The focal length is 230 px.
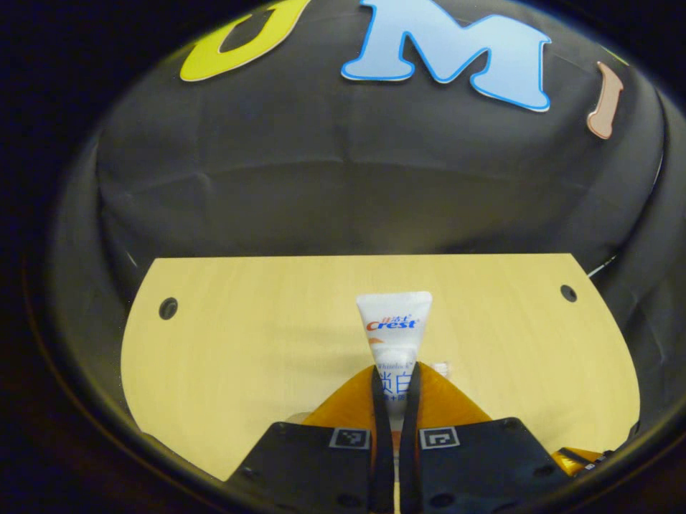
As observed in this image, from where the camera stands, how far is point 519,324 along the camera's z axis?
1.020 feet

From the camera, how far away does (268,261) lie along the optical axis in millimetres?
486

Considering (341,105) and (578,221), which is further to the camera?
(578,221)

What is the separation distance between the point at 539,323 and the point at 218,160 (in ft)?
2.557

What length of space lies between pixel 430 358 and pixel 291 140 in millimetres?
503

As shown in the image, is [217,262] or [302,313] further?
[217,262]

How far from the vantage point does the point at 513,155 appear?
0.330 m

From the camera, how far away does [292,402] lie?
0.261m

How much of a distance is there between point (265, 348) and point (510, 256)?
582 millimetres

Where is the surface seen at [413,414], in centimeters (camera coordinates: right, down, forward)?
(2.8, 8.3, 7.8)

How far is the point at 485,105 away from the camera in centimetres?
27.2

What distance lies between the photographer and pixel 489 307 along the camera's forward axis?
0.352 m

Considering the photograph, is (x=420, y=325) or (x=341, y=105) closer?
(x=420, y=325)

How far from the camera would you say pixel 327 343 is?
338 mm

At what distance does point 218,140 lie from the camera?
380mm

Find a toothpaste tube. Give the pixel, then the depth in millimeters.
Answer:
(395, 332), 134 millimeters

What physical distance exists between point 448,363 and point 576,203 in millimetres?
614

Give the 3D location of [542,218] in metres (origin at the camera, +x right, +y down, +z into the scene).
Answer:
(0.525, -0.125, 0.427)
